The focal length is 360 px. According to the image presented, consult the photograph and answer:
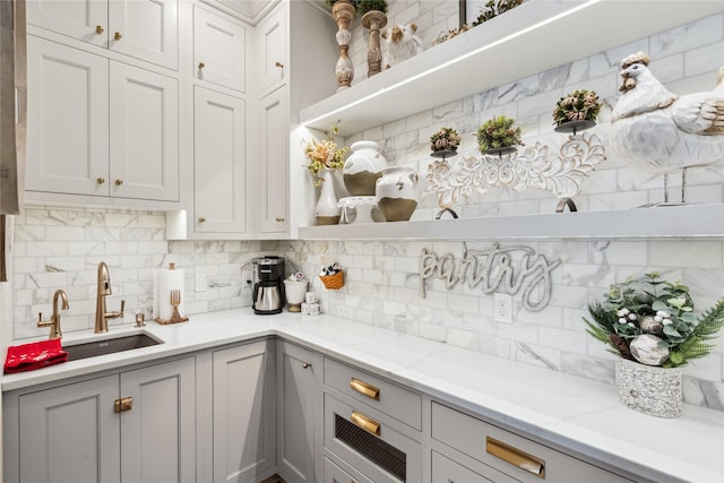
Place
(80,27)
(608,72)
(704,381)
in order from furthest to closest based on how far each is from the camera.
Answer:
(80,27)
(608,72)
(704,381)

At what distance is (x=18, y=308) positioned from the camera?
6.00 ft

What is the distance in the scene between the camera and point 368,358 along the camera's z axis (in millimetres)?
1548

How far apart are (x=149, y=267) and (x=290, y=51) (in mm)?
1578

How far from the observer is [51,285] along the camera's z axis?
75.6 inches

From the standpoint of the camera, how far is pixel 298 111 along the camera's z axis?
2178mm

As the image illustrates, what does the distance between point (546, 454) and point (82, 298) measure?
2307 mm

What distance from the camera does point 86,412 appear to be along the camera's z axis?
1525mm

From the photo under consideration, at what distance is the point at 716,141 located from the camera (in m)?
0.91

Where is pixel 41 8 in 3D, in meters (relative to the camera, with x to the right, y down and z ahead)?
(-1.48, -1.08, 1.68)

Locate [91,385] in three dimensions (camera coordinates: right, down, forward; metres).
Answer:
(-1.14, 0.61, 1.53)

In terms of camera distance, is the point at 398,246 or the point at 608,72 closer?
the point at 608,72

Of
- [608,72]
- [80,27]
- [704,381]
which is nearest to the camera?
[704,381]

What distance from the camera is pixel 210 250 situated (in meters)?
2.53

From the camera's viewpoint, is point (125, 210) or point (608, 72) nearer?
point (608, 72)

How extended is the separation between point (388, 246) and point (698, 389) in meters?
1.36

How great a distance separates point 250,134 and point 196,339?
1.34 m

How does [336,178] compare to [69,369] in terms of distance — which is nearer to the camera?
[69,369]

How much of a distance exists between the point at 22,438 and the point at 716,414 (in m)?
2.37

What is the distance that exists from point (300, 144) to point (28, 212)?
1451 mm

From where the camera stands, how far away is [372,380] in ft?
4.88

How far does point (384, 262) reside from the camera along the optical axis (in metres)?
2.09

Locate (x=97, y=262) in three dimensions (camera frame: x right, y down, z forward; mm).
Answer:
(-1506, 123, 2070)
